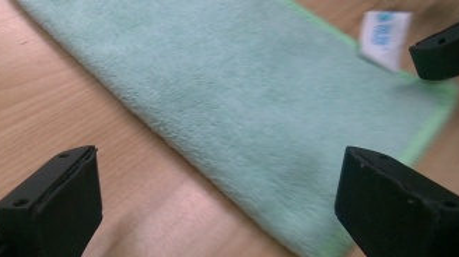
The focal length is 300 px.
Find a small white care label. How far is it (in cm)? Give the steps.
Location: (384, 27)
Edge pixels: (361, 32), (403, 42)
Size in the image = sqrt((403 - 361)**2 + (42 - 32)**2) = 43 px
Real size ~ 2.4 cm
Depth = focal length * real size / size in the image = 300 * 2.4 / 43 = 16.7 cm
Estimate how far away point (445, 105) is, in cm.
15.9
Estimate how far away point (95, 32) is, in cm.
16.8
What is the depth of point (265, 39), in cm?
16.8
